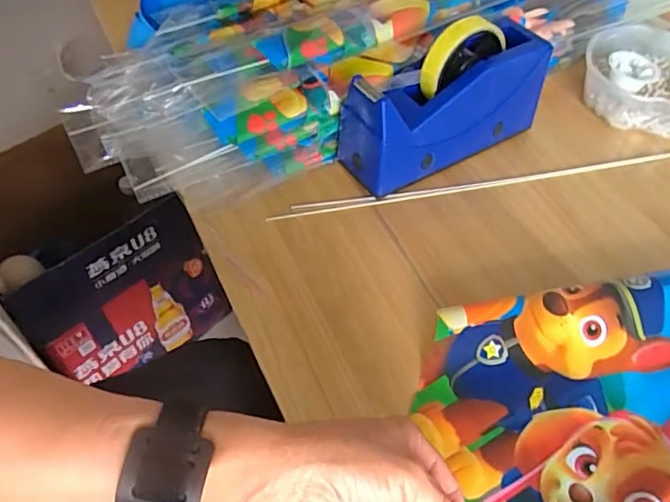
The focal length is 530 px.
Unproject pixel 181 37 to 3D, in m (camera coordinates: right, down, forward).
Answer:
(-0.152, -0.212, 0.550)

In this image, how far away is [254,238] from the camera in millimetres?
473

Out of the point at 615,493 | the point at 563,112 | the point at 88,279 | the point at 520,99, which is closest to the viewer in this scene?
the point at 615,493

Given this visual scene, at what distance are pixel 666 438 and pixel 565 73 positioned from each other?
44.7 cm

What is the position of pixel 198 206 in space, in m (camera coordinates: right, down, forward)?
(-0.120, -0.039, 0.480)

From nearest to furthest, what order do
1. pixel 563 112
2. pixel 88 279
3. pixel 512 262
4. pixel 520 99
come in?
1. pixel 512 262
2. pixel 520 99
3. pixel 563 112
4. pixel 88 279

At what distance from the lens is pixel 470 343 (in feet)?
1.25

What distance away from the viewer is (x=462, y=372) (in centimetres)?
37.7

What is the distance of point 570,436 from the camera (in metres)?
0.35

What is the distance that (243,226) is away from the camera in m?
0.48

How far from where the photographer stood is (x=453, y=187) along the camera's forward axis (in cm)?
50.6

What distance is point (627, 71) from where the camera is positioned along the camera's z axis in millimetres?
567

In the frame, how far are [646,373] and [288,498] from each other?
28.6cm

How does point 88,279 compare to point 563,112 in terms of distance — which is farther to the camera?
point 88,279

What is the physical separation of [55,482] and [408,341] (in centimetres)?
24.6

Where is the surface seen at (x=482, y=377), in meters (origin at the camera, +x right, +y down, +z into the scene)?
(0.107, 0.091, 0.375)

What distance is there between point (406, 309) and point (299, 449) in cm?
19.4

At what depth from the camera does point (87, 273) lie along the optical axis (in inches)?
28.62

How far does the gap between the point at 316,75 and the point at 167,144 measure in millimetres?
152

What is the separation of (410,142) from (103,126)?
11.74 inches

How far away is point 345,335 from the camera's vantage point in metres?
0.41

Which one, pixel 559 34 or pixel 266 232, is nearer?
pixel 266 232
